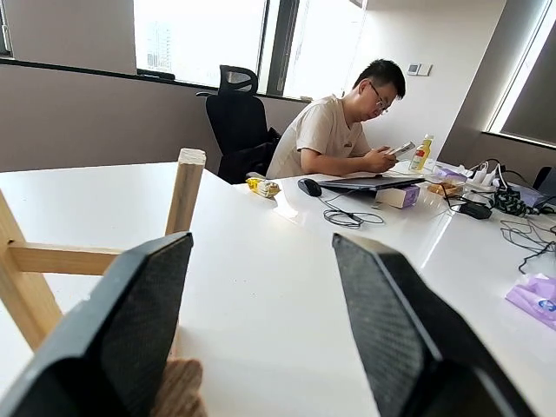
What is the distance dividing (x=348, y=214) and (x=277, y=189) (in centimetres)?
18.6

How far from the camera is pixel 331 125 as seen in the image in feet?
3.479

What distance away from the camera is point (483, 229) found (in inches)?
26.35

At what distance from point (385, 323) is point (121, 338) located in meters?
0.062

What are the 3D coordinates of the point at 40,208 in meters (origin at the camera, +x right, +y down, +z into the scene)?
(-0.415, -0.029, 0.470)

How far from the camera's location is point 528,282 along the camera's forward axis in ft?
1.484

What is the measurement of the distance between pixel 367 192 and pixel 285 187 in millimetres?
254

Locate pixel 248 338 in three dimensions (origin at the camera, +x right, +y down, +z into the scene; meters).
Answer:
(-0.028, 0.133, 0.305)

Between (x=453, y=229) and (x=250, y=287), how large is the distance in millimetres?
547

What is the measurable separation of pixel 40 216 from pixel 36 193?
0.324ft

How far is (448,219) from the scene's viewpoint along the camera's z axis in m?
0.695

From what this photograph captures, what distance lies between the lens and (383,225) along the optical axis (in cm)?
60.4

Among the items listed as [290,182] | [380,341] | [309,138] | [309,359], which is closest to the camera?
[380,341]

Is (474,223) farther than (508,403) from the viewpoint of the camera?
Yes

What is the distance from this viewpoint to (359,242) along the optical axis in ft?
0.276

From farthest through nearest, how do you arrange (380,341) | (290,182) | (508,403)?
(290,182) → (380,341) → (508,403)

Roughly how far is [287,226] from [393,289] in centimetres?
47.7

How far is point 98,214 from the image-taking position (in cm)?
48.1

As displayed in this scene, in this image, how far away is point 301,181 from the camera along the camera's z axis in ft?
2.410

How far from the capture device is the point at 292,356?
29.3 cm

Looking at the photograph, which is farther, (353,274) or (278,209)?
(278,209)

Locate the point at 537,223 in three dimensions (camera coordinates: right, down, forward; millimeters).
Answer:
(781, -1, 771)

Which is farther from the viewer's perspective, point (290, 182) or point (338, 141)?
point (338, 141)
